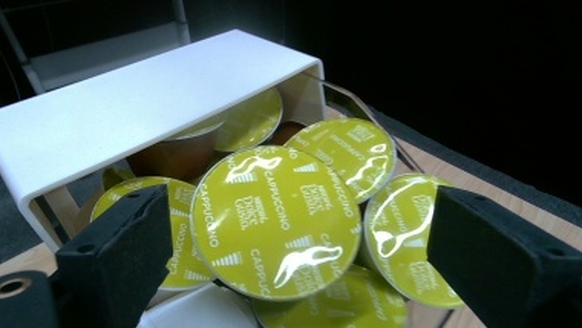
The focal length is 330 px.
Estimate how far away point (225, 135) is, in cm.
17.1
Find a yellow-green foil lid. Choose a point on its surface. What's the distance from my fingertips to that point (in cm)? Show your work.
Where the fingertips would meet: pixel (298, 203), depth ≈ 11.2 cm
Yellow-green foil lid: pixel (276, 213), depth ≈ 10.3 cm
Ahead = object depth − fingertip depth = 10.3 − 11.2 = -0.9 cm
Right of the fingertips ≈ -0.8 cm
Down from the fingertips ≈ 0.3 cm
Distance = √(ahead² + right² + down²) = √((-0.9)² + (-0.8)² + 0.3²) = 1.2 cm
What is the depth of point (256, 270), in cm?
9.4
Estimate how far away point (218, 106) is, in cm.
13.0
